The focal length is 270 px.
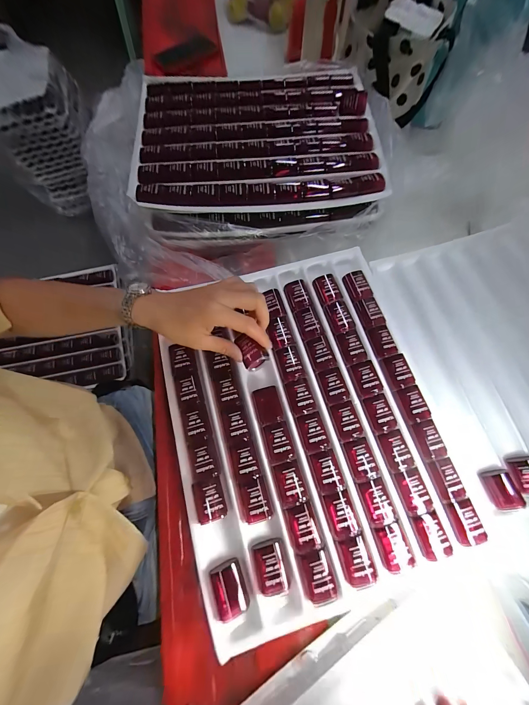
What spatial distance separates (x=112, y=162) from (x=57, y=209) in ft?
3.837

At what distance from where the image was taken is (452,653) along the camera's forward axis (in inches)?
11.58

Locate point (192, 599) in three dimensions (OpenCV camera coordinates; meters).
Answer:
(-0.087, 0.300, 0.330)

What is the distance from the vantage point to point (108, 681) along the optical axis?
427mm

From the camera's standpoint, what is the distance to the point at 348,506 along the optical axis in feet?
0.936

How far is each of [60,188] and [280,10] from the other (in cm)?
124.1

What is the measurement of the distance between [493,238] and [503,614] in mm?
504

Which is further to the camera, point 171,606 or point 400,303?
point 400,303

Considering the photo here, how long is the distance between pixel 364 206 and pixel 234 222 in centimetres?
20.5

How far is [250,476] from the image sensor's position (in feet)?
0.959

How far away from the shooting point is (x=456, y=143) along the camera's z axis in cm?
49.2

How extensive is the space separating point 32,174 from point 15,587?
1.744 m

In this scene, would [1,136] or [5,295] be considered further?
[1,136]

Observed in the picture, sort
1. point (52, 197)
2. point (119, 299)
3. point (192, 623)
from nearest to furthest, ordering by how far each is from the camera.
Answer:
point (119, 299) → point (192, 623) → point (52, 197)

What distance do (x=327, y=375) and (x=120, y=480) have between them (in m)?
0.277

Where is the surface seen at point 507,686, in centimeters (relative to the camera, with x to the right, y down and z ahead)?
(24.8, 34.1, 27.8)

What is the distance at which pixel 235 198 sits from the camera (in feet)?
1.333

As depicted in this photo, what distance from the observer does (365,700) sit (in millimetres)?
278

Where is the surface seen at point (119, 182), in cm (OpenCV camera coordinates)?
(-25.5, -29.8, 47.7)

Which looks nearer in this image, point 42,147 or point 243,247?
point 243,247

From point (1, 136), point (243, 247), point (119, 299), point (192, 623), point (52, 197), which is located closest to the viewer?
point (119, 299)

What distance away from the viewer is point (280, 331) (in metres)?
0.350

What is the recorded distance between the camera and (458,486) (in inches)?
11.53
